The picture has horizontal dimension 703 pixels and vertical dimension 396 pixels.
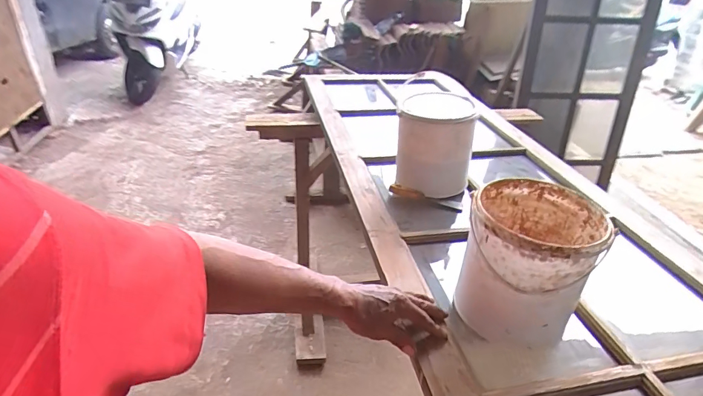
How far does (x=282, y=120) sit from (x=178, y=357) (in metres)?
1.162

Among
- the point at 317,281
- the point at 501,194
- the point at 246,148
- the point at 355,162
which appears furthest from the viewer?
the point at 246,148

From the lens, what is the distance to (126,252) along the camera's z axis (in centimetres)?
28.8

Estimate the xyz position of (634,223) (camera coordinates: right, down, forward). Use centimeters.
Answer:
(62.3, 5.7, 91.4)

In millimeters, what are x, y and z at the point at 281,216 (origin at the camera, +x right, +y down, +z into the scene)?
(-393, 104, 2336)

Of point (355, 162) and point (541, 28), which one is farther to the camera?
point (541, 28)

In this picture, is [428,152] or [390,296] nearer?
[390,296]

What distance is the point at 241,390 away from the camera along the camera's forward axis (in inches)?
56.98

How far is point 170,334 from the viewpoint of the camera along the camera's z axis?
330 mm

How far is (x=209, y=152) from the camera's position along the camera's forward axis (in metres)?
2.774

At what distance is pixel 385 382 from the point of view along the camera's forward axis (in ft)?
4.864

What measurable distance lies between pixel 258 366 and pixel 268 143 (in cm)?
150.7

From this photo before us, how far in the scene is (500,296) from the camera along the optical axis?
57.3 centimetres

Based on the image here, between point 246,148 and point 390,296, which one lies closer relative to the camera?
point 390,296

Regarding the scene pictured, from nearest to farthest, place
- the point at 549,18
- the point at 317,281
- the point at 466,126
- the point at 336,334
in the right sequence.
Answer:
the point at 317,281, the point at 466,126, the point at 336,334, the point at 549,18

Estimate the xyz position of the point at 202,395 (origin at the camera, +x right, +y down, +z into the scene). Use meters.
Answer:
(-0.506, 0.669, 1.412)

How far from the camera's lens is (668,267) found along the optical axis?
872 millimetres

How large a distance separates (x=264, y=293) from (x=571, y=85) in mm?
2139

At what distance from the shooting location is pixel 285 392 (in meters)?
1.462

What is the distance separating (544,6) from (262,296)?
2.168 m

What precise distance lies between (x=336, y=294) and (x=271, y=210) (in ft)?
6.214

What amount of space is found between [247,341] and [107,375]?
4.665 feet

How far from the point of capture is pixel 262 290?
1.502 ft
